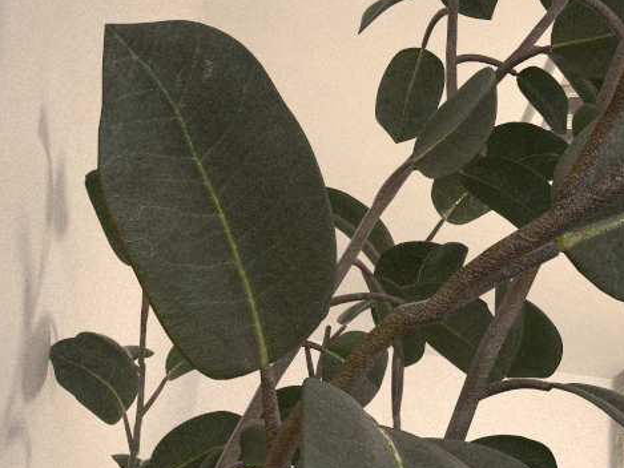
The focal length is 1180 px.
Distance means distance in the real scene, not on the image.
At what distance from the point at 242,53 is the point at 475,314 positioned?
66 centimetres

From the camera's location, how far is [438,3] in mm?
3924

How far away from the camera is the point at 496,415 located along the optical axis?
6270mm

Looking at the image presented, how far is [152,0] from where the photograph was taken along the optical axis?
9.09 ft

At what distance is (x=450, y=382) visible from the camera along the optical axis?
6340mm

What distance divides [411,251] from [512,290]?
64 cm

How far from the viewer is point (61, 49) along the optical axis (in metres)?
1.84

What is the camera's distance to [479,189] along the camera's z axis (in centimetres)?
140

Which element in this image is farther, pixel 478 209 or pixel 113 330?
pixel 113 330

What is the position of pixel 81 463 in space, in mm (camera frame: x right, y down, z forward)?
(-494, 489, 2476)

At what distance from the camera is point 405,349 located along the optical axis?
1.40 metres

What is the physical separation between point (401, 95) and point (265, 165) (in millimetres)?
1017

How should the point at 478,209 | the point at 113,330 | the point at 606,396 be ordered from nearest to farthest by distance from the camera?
the point at 606,396, the point at 478,209, the point at 113,330

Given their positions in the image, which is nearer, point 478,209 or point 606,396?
point 606,396

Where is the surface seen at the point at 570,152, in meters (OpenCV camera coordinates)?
(0.12, -0.04, 0.54)

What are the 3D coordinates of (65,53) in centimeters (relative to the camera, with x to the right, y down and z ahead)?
(-38, -28, 187)

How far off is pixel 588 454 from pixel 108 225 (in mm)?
4787

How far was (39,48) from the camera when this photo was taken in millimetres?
1685

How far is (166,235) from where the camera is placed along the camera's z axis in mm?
542

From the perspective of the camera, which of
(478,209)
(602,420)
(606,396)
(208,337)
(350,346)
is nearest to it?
(208,337)

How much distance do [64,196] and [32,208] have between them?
0.77 ft

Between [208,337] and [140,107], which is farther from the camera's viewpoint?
[208,337]

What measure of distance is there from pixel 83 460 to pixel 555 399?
4275 millimetres
